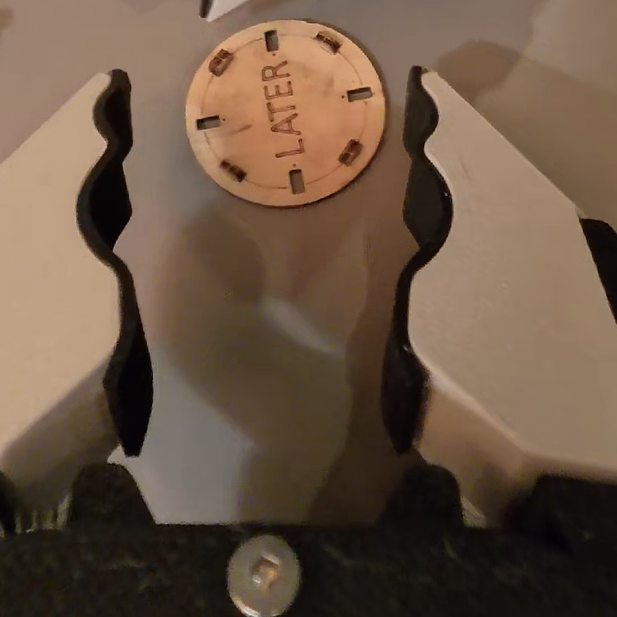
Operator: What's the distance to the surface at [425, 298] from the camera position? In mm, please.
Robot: 83
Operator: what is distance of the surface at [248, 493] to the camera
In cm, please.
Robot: 15.5
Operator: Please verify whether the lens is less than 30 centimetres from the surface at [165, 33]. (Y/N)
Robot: Y.
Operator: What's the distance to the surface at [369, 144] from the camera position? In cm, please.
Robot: 15.6
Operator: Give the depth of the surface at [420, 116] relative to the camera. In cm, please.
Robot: 12.3
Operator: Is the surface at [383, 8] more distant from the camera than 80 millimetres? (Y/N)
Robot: Y.
